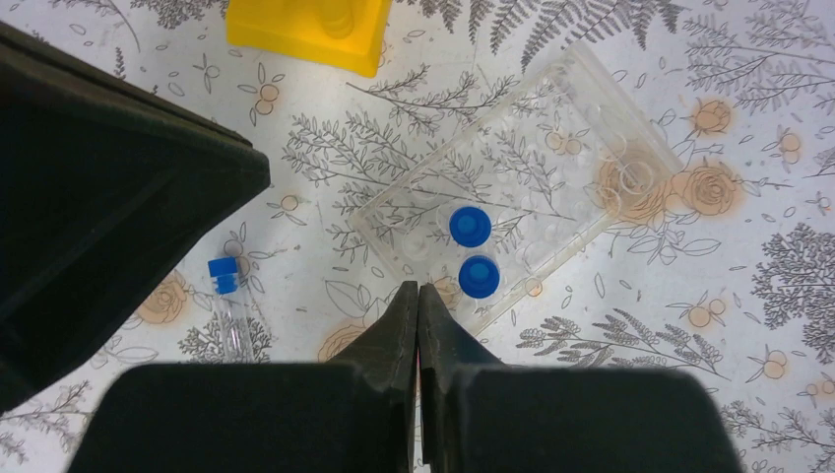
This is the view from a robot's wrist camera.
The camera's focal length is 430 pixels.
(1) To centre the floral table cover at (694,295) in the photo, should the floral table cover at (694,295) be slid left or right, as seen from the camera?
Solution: left
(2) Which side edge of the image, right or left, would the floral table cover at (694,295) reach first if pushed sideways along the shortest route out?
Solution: right
